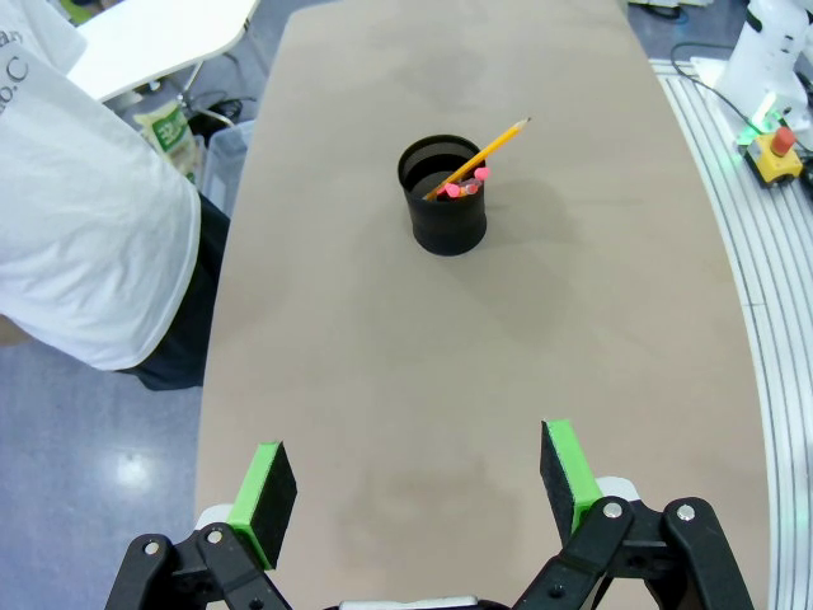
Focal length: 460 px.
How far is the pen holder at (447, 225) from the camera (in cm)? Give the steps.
True size: about 12.6 cm
Edge pixels: (433, 136), (454, 255)
Size in pixels = sqrt((454 - 433)^2 + (255 - 136)^2) = 121 px
Depth = focal length * true size / size in pixels = 460 * 12.6 / 121 = 47.9 cm
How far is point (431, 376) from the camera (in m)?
0.449
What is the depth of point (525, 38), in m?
0.608
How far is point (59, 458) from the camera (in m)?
1.564
